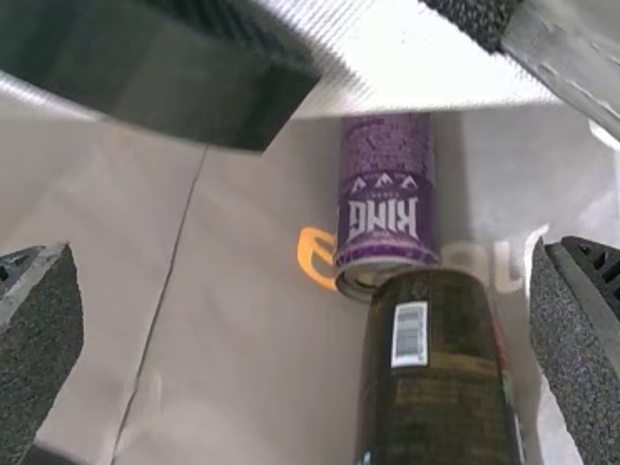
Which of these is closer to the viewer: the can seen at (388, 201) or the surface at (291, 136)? The can seen at (388, 201), I think.
